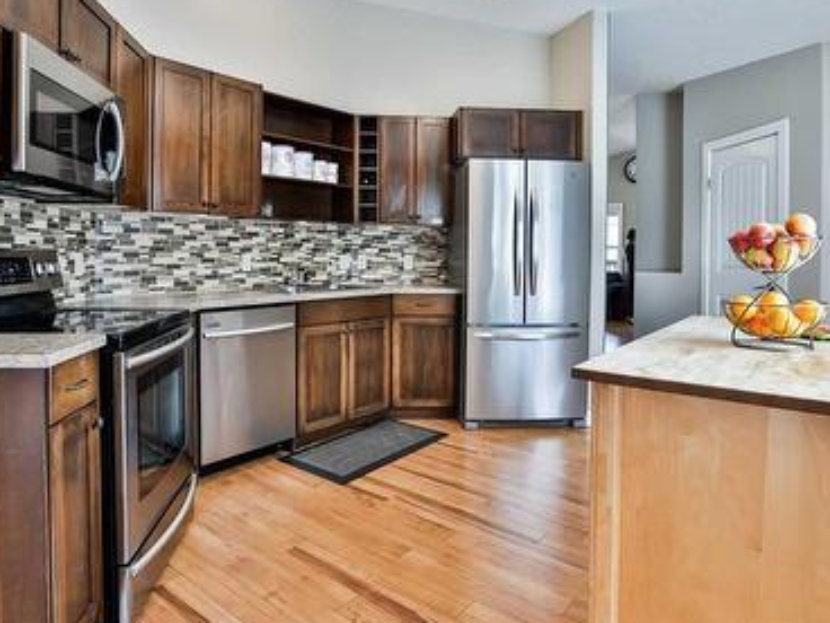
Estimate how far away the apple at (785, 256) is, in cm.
150.9
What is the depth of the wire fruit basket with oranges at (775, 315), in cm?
149.9
